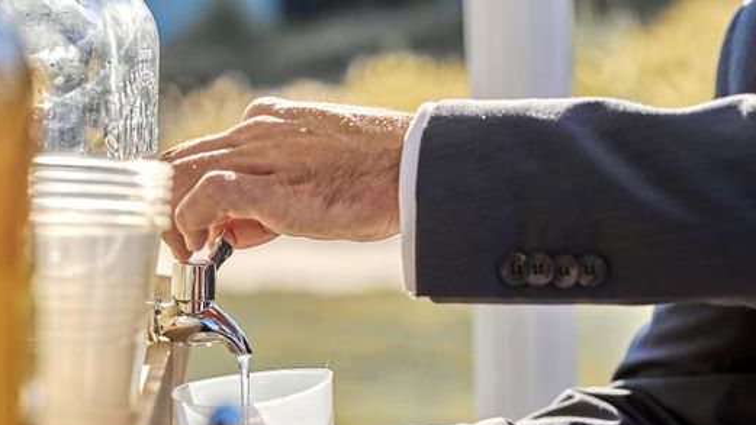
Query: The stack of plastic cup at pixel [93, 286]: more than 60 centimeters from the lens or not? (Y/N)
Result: Y
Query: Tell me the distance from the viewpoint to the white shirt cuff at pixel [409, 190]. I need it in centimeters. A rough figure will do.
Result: ~131 centimeters
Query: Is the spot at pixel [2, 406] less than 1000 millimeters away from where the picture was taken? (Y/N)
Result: Y
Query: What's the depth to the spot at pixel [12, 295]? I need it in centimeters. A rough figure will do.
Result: ~83 centimeters
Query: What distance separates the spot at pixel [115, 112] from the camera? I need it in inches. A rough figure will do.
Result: ~50 inches
